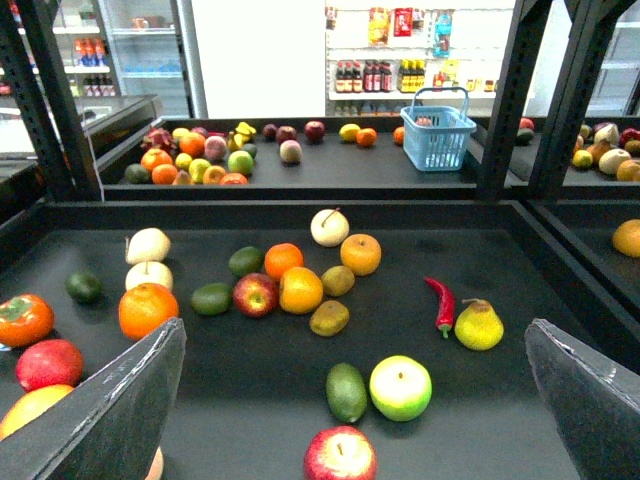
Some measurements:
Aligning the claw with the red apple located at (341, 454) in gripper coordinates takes 1.5 cm to the right and 35.3 cm down.
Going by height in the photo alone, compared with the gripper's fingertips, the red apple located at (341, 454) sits lower.
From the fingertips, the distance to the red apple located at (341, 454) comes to 40.0 cm.
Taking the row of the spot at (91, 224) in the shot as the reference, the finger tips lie below it.
